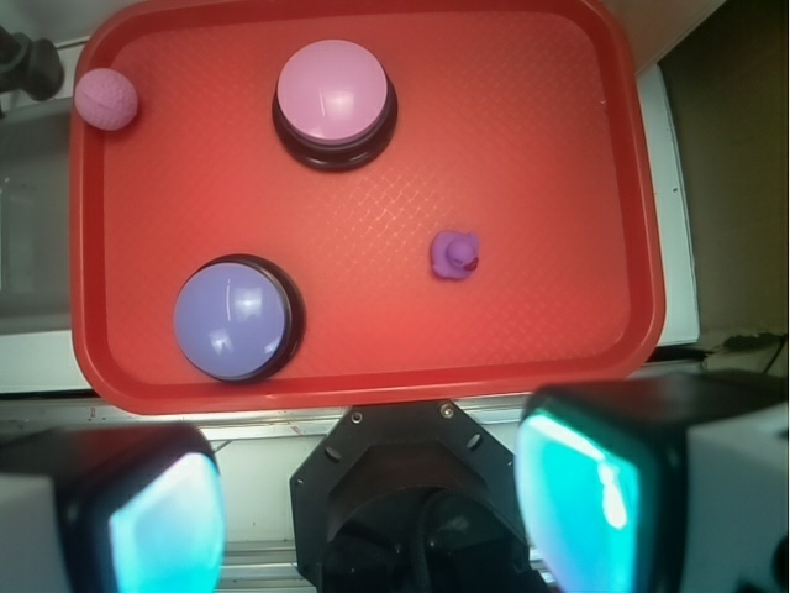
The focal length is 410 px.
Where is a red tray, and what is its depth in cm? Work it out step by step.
Position in the image: (579, 187)
Endpoints: (70, 210), (651, 189)
Span in pixels = sqrt((651 - 70)**2 + (210 - 189)**2) = 581 px
Real span ~ 40.7 cm
Distance = focal length * real span / span in pixels = 410 * 40.7 / 581 = 28.7 cm
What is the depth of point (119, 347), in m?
0.28
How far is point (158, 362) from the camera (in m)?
0.28
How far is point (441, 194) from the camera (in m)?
0.28
